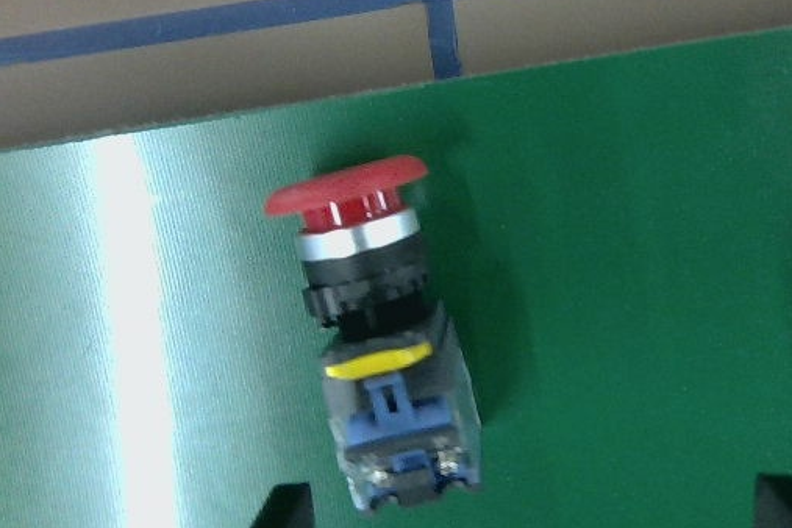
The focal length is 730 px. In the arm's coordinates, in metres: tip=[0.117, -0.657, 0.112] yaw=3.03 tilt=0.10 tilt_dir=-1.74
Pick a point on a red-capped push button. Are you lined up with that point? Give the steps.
Red-capped push button: at (369, 342)
Spot straight below the gripper: (519, 445)
Error right in the image ≈ -0.037 m
Error up in the image ≈ 0.033 m
Image right, in the arm's axes = (cos(yaw), sin(yaw)) = (cos(3.03), sin(3.03)) = (-0.994, 0.111)
Image up, in the arm's axes = (-sin(yaw), cos(yaw)) = (-0.111, -0.994)
Move = error right × image right + error up × image up = -0.037 × (-0.994, 0.111) + 0.033 × (-0.111, -0.994) = (0.033, -0.037) m
New position = tip + move = (0.117, -0.657) + (0.033, -0.037) = (0.150, -0.694) m
Length of the move = √(0.033² + (-0.037)²) = 0.050 m
Lined up (within 0.02 m)? 0.050 ≥ 0.02, so no
